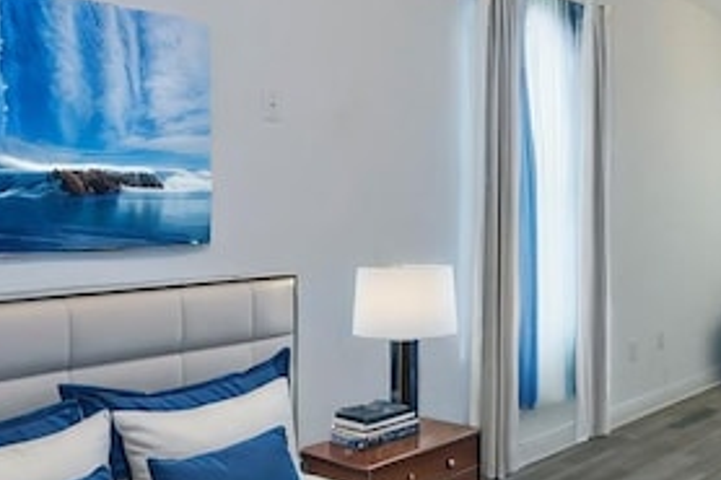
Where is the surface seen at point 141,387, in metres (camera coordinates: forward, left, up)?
(2.80, 0.65, -0.46)

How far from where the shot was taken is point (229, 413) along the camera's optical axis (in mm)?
2612

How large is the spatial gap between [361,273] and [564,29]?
2300 millimetres

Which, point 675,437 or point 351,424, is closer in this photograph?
point 351,424

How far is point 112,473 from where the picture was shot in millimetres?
2458

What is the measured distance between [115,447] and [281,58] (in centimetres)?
157

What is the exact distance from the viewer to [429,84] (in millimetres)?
3936

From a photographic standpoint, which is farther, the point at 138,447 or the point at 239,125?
the point at 239,125

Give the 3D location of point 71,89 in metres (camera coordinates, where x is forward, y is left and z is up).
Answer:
(2.77, 0.83, 0.44)

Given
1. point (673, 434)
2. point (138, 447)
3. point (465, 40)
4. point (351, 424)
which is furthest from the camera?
point (673, 434)

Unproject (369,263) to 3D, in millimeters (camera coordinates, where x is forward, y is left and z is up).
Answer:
(3667, -53, -100)

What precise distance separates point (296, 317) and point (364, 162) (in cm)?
74

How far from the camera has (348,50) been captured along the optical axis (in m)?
3.60

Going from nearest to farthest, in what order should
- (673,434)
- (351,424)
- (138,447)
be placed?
(138,447)
(351,424)
(673,434)

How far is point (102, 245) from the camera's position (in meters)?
2.85

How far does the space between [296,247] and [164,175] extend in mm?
616

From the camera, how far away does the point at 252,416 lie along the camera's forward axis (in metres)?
2.65

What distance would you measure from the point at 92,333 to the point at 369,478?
3.16 feet

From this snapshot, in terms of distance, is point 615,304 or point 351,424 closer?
point 351,424

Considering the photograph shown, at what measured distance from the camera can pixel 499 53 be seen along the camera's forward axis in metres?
4.15

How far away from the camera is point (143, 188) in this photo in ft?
9.62

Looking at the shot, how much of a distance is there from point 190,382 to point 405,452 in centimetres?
75

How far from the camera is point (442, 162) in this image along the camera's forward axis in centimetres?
399
